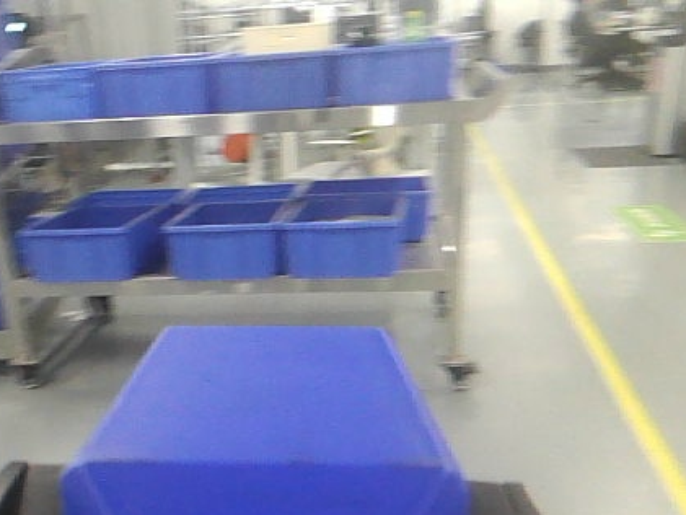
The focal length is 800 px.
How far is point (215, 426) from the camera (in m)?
0.094
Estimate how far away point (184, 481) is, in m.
0.084
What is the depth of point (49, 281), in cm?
256.8
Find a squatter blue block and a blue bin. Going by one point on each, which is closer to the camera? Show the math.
Squatter blue block: pixel (268, 496), depth ≈ 8.3 cm
Blue bin: pixel (339, 235), depth ≈ 231.1 cm
Depths: 8.3 < 231.1
Closer to the camera: squatter blue block
